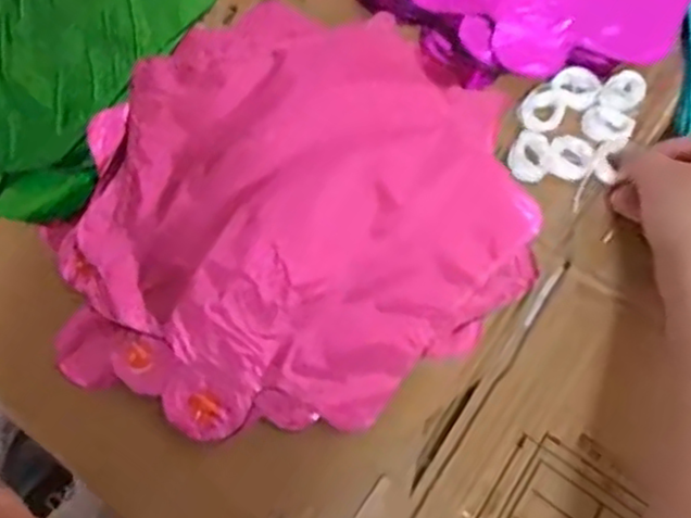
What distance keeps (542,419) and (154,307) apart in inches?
8.00

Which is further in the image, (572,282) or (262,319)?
(572,282)

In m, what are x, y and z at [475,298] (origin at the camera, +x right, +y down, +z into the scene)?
(0.066, 0.019, 0.408)

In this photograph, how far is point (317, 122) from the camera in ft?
1.427

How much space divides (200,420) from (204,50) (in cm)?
22.4

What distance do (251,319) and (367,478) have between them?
0.095m

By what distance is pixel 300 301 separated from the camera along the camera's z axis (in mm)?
394

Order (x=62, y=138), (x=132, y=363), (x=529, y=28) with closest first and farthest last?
1. (x=132, y=363)
2. (x=62, y=138)
3. (x=529, y=28)

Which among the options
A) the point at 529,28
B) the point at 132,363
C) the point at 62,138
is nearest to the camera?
the point at 132,363

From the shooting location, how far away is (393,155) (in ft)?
1.413

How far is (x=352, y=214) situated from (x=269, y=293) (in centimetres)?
6.5

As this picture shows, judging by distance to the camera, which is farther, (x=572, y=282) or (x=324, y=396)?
(x=572, y=282)

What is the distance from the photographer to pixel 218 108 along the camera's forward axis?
16.95 inches

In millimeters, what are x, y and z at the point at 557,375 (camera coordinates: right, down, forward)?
(106, 58, 408)

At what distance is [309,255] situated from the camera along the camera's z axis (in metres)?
0.402

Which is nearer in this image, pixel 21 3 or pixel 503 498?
pixel 503 498

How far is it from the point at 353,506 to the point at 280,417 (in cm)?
5.4

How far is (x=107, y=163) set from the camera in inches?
16.14

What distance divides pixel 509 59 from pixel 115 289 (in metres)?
0.276

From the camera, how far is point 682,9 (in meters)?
0.497

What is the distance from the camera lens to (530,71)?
0.469m

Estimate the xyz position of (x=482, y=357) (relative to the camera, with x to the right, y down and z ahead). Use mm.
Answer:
(70, 50, 410)

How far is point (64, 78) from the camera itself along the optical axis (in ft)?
1.395
